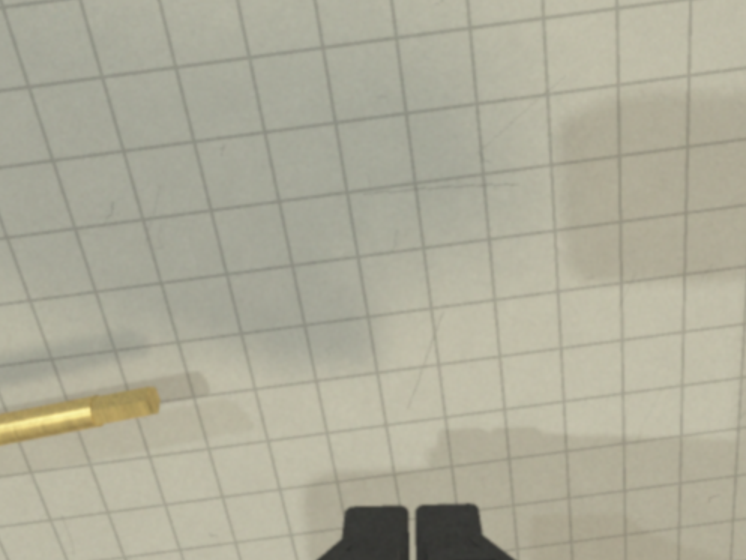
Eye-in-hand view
The up/down move of the end effector in its own frame that lines it up with the spot at pixel column 593, row 18 is 72 mm up.
The spot at pixel column 593, row 18 lies to the gripper's right.
To be level with the spot at pixel column 593, row 18, the gripper must still advance 35 mm.
